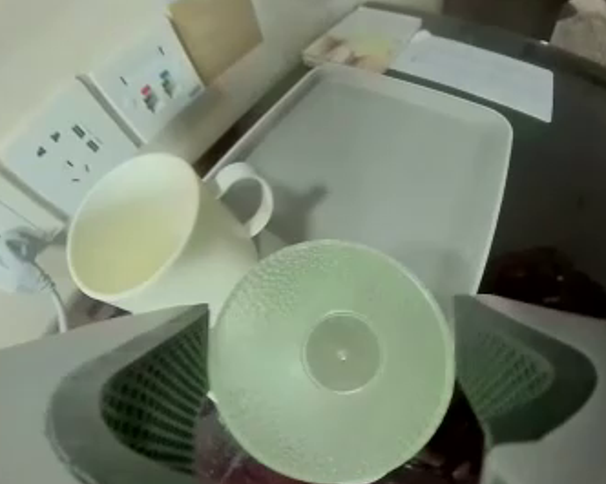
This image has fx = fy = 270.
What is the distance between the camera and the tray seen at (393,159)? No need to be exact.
Somewhere near 23 cm.
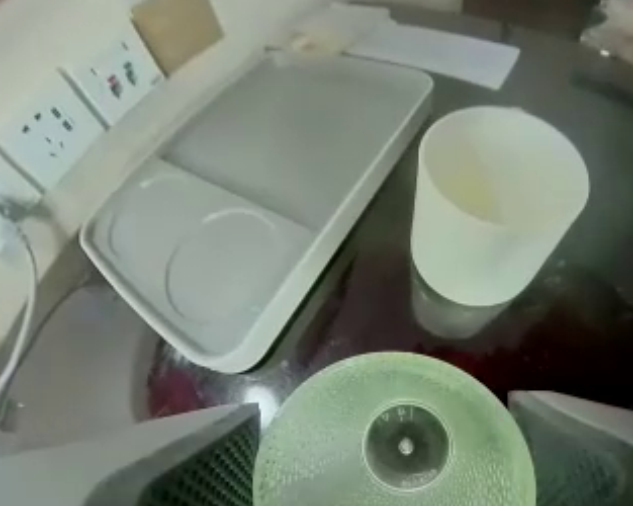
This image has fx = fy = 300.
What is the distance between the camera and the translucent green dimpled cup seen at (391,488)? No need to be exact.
Somewhere near 7 cm.
